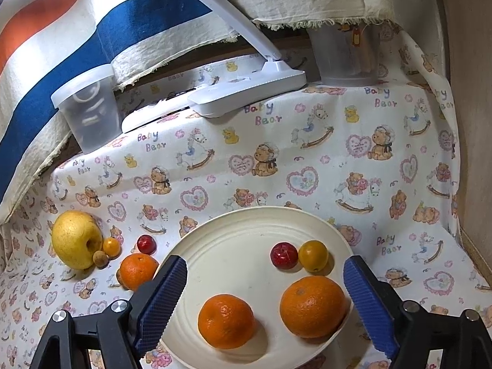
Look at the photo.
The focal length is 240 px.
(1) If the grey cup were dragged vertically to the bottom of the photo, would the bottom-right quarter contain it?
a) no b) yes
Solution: b
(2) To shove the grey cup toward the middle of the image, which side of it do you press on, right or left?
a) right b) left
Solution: a
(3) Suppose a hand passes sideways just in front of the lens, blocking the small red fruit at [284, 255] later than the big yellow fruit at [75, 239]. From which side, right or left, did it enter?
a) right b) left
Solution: b
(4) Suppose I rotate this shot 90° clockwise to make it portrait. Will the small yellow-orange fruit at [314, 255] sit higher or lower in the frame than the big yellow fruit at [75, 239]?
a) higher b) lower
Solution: b
